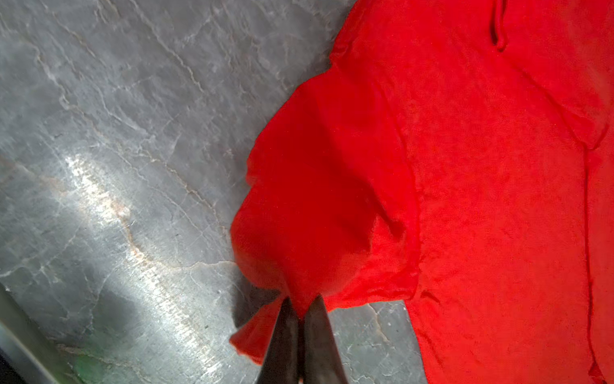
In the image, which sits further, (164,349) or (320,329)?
(164,349)

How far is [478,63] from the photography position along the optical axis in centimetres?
21.7

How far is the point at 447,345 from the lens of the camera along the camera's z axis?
276 millimetres

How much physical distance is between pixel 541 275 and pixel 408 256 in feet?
0.624

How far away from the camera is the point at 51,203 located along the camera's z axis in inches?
5.54

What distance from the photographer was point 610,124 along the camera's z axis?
28.3 centimetres

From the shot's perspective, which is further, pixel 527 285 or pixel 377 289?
pixel 527 285

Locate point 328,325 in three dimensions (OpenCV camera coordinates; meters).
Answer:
(0.006, 0.034, 0.081)

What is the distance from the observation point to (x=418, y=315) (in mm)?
256

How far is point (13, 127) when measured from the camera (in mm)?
128

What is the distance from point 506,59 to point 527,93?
0.041 meters

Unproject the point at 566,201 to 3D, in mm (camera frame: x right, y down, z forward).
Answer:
(275, 7, 295)

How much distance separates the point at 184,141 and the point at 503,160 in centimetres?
27.0

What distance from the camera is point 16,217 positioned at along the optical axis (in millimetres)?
137

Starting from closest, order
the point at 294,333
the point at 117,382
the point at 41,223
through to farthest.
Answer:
1. the point at 294,333
2. the point at 41,223
3. the point at 117,382

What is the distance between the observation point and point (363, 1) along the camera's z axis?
171 mm

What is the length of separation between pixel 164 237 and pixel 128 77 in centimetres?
8.7

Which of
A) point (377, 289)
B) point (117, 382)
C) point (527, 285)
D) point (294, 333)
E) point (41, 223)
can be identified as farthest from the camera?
point (527, 285)

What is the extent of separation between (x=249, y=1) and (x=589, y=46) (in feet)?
1.041

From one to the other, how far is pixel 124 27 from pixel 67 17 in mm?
24

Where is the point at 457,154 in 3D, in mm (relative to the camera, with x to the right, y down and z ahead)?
(128, -31, 232)

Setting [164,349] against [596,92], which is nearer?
[164,349]

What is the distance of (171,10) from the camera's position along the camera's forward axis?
138 millimetres
